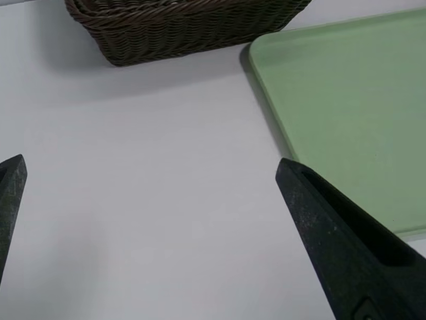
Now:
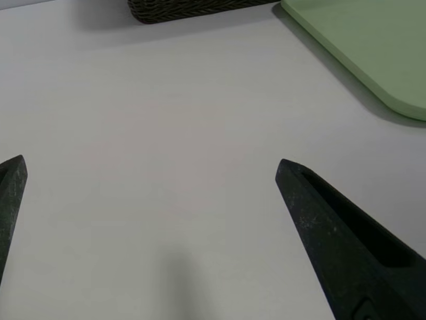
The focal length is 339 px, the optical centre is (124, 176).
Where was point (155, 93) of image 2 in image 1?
[132, 180]
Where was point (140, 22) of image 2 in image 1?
[110, 63]
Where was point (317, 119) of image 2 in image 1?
[267, 227]
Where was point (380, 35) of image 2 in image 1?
[329, 116]
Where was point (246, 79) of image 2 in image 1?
[212, 168]
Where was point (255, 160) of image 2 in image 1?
[216, 274]
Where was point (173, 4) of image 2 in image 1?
[143, 53]
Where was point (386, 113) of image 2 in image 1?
hidden
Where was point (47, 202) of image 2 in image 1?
[51, 317]
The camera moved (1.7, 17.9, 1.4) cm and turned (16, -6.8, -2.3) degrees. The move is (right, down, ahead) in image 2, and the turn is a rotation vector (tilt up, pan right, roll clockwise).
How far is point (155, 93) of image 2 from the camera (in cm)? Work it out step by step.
Match in image 1: (132, 180)
Lens distortion: small
Corrected for the turn = (132, 180) rotated by (-16, 6.8, 2.3) degrees = (172, 279)
Parallax in y = 279 - 93 = 186 px
Pixels from centre = 279 - 176 = 103 px
Depth = (focal length · move down - pixels from centre · move ahead) / parallax = (339 · 17.9 - 103 · 1.4) / 186 = (6068.1 - 144.2) / 186 = 5923.9 / 186 = 31.8 cm
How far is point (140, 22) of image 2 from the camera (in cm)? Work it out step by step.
Match in image 1: (110, 63)
Lens distortion: small
Corrected for the turn = (110, 63) rotated by (-16, 6.8, 2.3) degrees = (153, 162)
Parallax in y = 162 - 22 = 140 px
Pixels from centre = 162 - 176 = -14 px
Depth = (focal length · move down - pixels from centre · move ahead) / parallax = (339 · 17.9 - (-14) · 1.4) / 140 = (6068.1 - (-19.6)) / 140 = 6087.7 / 140 = 43.5 cm
